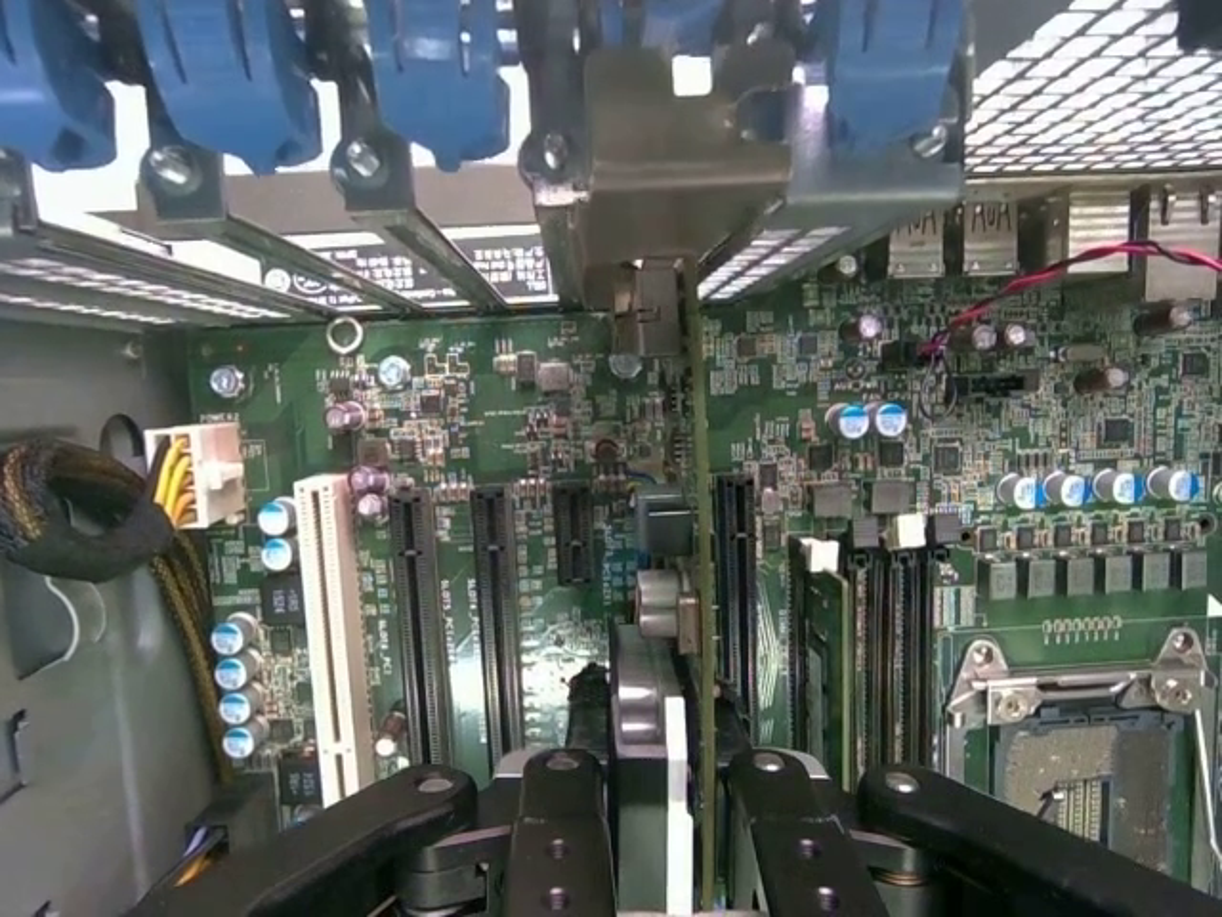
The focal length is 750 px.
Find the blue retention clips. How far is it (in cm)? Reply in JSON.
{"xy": [442, 79], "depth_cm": 6.8}
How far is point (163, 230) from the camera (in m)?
0.086
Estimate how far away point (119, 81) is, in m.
0.075
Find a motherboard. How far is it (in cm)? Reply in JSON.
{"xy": [917, 497], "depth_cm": 19.6}
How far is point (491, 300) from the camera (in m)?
0.170
